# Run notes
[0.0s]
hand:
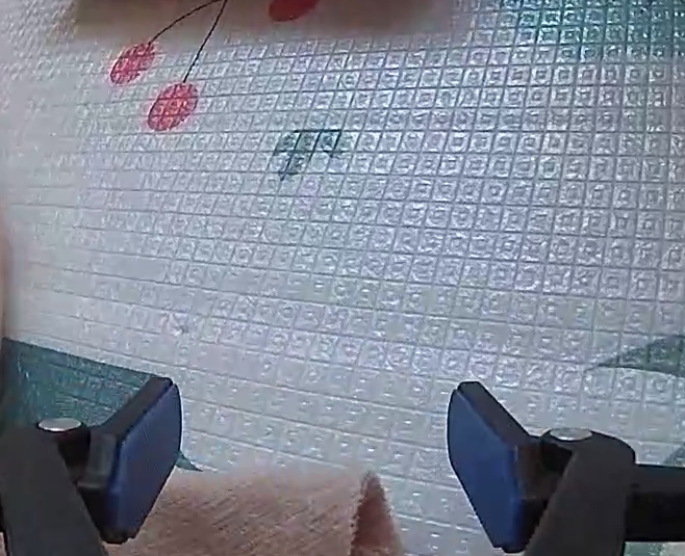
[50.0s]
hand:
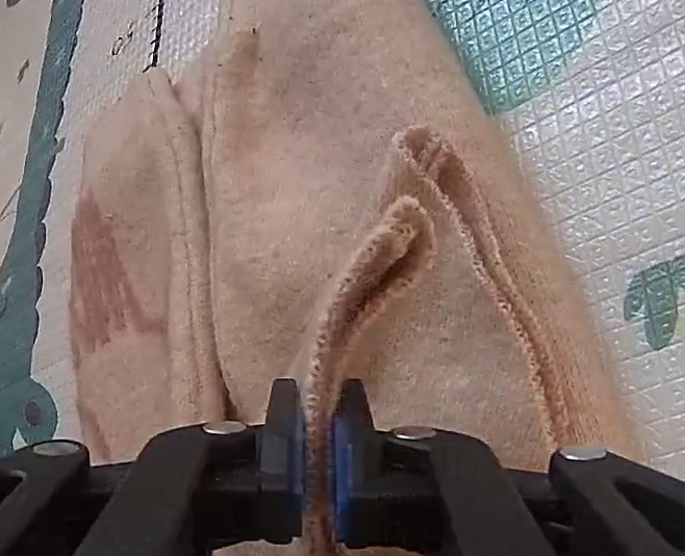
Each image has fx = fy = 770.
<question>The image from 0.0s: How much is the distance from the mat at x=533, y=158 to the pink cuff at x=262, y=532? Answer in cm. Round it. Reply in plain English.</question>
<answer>Best guess: 13 centimetres.</answer>
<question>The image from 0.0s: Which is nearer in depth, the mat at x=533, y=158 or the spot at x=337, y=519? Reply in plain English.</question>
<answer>The spot at x=337, y=519 is closer.</answer>
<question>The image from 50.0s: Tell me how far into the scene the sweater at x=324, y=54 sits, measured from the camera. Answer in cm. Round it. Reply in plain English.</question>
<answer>The depth is 28 centimetres.</answer>
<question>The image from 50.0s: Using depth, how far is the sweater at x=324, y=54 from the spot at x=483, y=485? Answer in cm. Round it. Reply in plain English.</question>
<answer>It comes to 22 centimetres.</answer>
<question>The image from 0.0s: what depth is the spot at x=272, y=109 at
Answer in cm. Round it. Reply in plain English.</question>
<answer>I'd say 27 centimetres.</answer>
